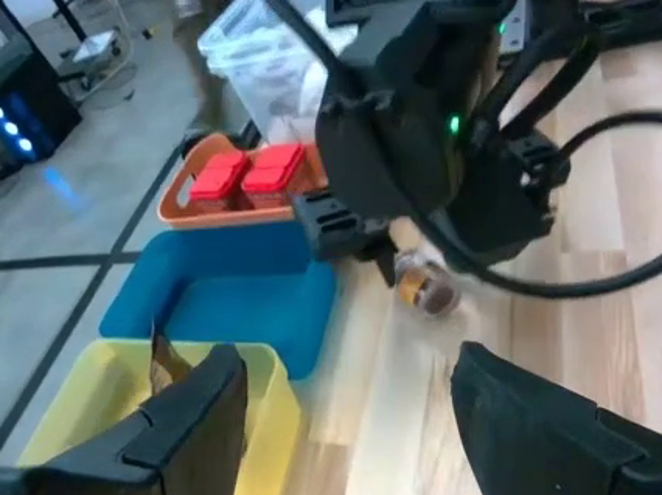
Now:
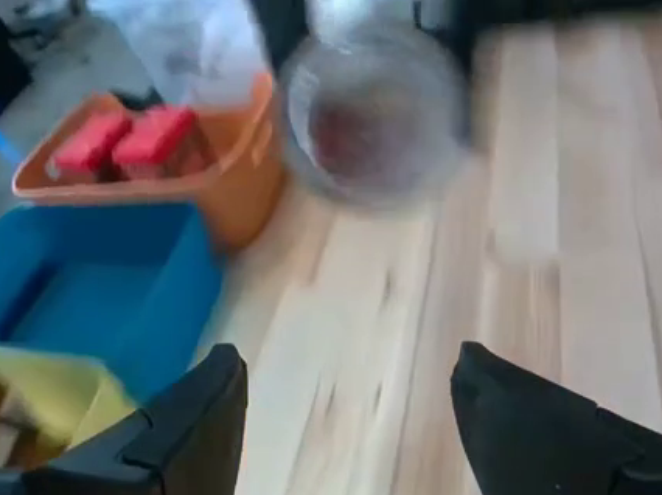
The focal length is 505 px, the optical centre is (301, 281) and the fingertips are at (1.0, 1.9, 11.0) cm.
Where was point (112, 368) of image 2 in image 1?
[279, 354]
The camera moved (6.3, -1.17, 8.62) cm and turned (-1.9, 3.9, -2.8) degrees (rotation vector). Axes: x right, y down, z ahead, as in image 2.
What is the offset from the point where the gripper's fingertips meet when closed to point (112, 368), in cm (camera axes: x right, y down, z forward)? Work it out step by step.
Same point in image 1: (279, 354)
Lens distortion: small
Without the rotation = (279, 354) rotated by (1.9, -3.9, 2.8) degrees = (241, 335)
Shift in x = 241 - 112 = 129 px
Pixels from centre = 241 - 301 = -60 px
Depth = (focal length * move right - pixels from centre * move ahead) / shift = (505 * 6.3 - (-60) * 8.62) / 129 = (3181.5 - (-517.2)) / 129 = 3698.7 / 129 = 28.7 cm
Right of the camera = (x - centre x) * depth / focal length = (112 - 301) * 28.7 / 505 = -10.7 cm
Down from the camera = (y - centre y) * depth / focal length = (368 - 281) * 28.7 / 505 = 4.9 cm
Offset = (right, down, depth) - fingertips = (-10.7, 4.9, 28.7) - (1.0, 1.9, 11.0) = (-11.7, 3.0, 17.7) cm
Between the fingers? no
